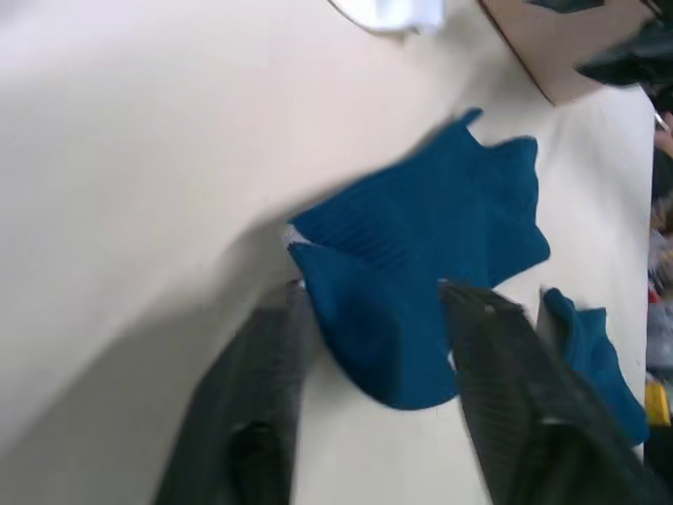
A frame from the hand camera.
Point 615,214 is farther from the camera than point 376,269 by 232 mm.
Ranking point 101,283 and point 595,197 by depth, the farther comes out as point 595,197.
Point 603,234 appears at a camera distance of 335 mm.
